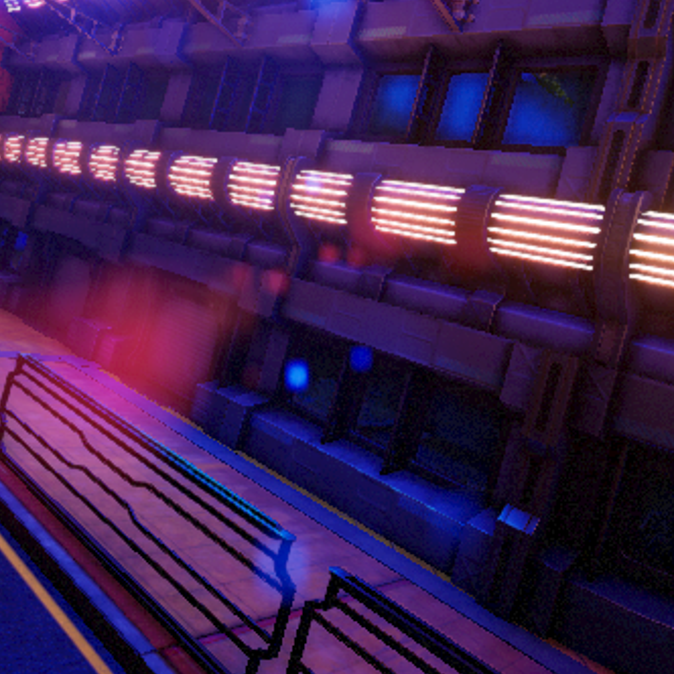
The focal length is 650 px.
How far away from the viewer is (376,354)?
9940 millimetres

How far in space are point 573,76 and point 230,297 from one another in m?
6.53

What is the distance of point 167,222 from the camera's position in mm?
13574

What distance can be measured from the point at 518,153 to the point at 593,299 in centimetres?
208

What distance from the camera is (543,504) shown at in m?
7.63

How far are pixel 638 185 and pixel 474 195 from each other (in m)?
1.81

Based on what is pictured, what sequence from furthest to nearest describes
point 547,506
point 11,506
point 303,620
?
point 547,506
point 11,506
point 303,620

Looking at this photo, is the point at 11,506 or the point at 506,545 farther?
the point at 506,545

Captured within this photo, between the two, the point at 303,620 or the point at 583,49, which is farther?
the point at 583,49

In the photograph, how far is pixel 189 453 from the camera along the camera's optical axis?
10060mm

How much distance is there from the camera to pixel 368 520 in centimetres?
923

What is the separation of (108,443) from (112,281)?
649 centimetres

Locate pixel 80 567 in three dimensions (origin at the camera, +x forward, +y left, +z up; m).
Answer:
(6.06, 2.35, -2.06)

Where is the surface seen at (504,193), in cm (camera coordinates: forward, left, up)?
(803, -207, 181)

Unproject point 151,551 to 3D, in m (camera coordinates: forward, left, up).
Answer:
(6.75, 1.89, -2.12)

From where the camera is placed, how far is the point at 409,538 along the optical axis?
28.9 ft

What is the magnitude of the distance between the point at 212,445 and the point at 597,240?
6677mm

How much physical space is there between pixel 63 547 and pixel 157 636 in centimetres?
151

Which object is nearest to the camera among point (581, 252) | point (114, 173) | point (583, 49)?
point (581, 252)

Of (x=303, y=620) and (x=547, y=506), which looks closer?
(x=303, y=620)

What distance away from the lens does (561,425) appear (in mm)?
7420

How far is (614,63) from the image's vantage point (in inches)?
318

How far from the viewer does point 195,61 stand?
13586 millimetres
